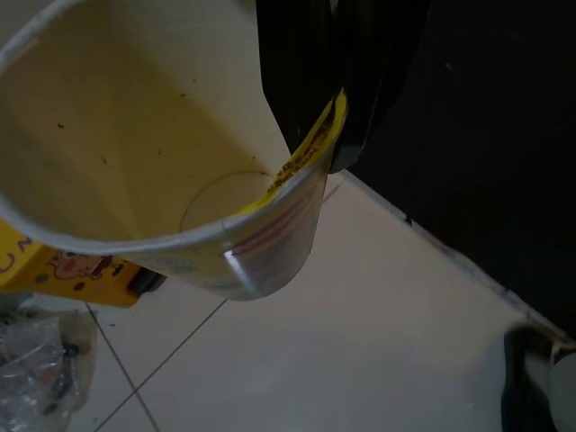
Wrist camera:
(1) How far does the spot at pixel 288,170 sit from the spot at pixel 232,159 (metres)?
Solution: Looks like 0.099 m.
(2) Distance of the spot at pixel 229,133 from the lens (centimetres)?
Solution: It's 14.5 cm away.
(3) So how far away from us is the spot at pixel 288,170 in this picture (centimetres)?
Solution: Close to 6.1 cm.
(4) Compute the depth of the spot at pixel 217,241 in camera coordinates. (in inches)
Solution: About 2.5 in.
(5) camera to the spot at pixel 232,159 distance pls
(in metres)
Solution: I'd say 0.154 m.
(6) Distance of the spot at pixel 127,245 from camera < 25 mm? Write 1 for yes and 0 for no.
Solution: 0
